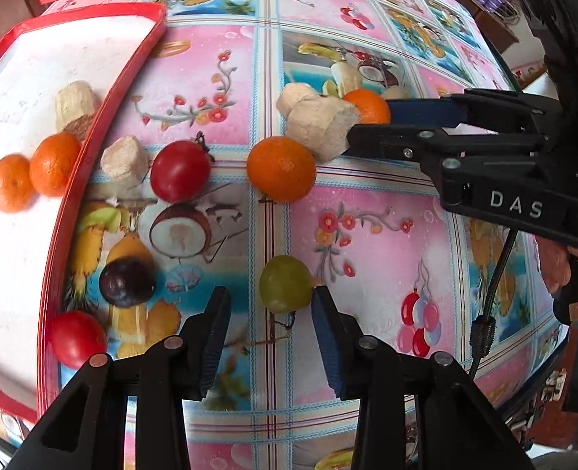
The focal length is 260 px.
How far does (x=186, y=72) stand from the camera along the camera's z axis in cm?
14.8

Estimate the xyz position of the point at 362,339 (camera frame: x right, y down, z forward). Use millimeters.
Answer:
(25, 35, 80)

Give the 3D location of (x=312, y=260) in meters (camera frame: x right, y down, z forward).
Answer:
(0.013, 0.014, 0.142)

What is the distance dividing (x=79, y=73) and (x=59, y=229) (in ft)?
0.45

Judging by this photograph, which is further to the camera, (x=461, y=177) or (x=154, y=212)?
(x=154, y=212)

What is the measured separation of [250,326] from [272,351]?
0.058ft

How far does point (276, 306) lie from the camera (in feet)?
0.38

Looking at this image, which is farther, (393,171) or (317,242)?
(393,171)

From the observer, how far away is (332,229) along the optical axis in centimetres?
14.8

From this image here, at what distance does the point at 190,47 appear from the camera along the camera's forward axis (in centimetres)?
15.3

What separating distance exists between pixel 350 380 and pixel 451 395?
0.03 meters

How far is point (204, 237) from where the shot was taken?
0.430 feet

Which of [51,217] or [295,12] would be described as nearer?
[51,217]

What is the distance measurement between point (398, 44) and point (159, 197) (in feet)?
0.93

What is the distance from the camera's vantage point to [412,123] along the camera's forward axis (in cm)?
14.2

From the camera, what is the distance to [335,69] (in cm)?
17.7

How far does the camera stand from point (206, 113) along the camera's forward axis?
145 millimetres

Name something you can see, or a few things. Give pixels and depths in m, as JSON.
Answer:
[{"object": "glossy cloth", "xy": [367, 244], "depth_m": 0.151}]
